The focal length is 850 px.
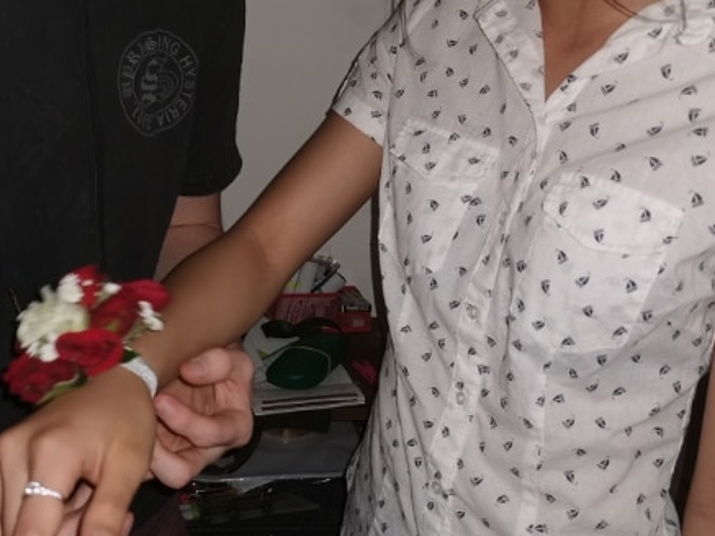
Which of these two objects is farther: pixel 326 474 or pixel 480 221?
pixel 326 474

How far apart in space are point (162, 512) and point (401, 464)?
1.02 ft

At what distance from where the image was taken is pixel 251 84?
70.0 inches

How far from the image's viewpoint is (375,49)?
45.4 inches

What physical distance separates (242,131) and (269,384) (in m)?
0.55

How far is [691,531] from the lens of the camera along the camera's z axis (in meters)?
0.92

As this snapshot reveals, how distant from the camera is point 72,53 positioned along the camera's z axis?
3.11 feet

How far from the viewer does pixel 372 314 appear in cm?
196

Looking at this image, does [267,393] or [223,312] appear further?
[267,393]

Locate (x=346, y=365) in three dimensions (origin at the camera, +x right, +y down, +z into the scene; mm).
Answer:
(-24, 201, 1762)

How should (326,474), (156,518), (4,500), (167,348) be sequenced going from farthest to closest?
(326,474), (156,518), (167,348), (4,500)

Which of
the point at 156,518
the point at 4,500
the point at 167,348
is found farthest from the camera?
the point at 156,518

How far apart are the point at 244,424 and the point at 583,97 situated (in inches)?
20.1

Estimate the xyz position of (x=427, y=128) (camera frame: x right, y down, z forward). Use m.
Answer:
(0.09, -0.17, 1.06)

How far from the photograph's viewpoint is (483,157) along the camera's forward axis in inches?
39.7

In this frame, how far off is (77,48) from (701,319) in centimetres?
75

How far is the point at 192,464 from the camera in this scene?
86 cm

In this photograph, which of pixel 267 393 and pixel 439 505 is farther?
pixel 267 393

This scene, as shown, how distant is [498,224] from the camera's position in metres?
0.97

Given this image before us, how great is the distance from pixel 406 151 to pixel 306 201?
14 cm

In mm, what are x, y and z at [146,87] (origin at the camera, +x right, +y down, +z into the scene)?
(-255, -218, 1018)

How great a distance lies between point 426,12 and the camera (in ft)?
3.71

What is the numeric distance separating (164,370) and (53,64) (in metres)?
0.36
